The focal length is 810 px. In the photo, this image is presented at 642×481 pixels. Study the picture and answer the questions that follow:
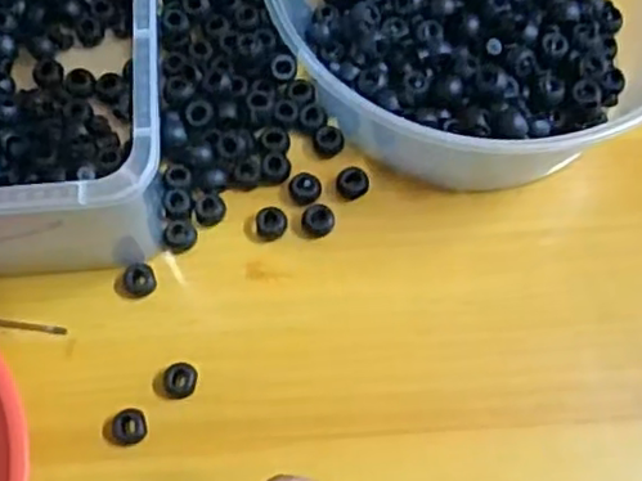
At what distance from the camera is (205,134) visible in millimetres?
456

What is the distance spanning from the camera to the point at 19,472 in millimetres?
382

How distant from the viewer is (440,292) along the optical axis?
440mm

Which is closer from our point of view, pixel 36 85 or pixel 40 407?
pixel 40 407

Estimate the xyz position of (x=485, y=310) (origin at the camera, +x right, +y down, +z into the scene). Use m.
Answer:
(0.088, 0.037, 0.437)

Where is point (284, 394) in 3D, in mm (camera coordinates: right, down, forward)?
(-19, 80, 425)

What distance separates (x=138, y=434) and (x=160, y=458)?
0.017 m

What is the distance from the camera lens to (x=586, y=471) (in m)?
0.412

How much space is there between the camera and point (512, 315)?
17.13 inches

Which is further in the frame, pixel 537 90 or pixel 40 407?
pixel 537 90

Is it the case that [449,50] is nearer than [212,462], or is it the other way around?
[212,462]

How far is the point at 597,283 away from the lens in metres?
0.440

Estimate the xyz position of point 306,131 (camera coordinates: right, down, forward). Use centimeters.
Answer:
(-0.8, -6.1, 46.0)

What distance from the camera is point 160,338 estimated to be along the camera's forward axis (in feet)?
1.402

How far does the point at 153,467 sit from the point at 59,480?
4.5 cm

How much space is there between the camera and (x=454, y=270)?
1.453 ft

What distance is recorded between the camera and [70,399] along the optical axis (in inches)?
16.19

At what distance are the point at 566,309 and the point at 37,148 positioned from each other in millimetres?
300

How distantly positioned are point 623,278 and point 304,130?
191 millimetres

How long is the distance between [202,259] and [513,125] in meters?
0.180

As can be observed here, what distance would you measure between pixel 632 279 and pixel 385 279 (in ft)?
0.429
